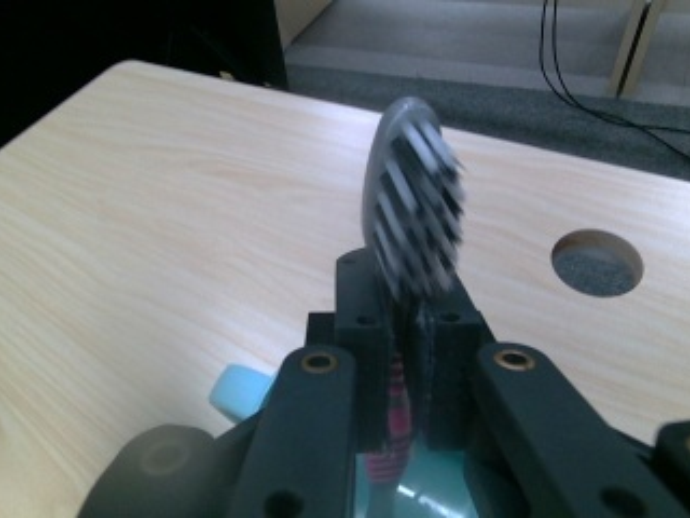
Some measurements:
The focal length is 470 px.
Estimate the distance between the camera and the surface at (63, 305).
It's roughly 13.2 inches from the lens.

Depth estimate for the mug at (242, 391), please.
Looks like 6.7 inches.

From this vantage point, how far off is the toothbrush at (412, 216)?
3.2 inches, roughly.

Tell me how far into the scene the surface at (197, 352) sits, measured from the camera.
Roughly 11.5 inches from the viewpoint.

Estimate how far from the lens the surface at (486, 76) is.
About 60.1 inches.

